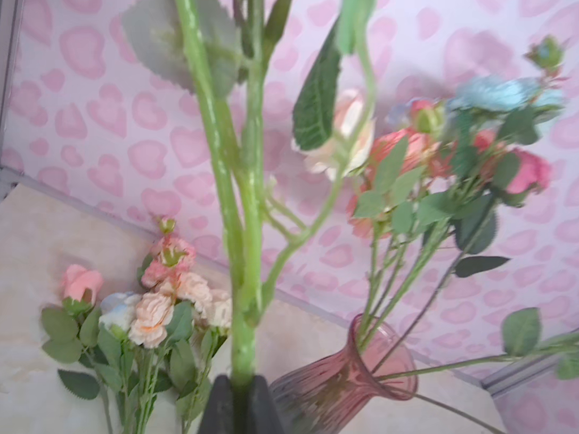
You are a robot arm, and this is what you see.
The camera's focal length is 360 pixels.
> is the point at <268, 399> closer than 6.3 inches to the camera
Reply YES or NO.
YES
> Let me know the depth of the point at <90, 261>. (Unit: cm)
53.7 centimetres
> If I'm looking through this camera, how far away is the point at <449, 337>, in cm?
90.2 centimetres
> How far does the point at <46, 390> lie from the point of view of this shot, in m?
0.404 metres
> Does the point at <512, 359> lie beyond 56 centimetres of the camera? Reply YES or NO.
NO
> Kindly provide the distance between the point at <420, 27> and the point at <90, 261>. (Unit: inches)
22.9 inches
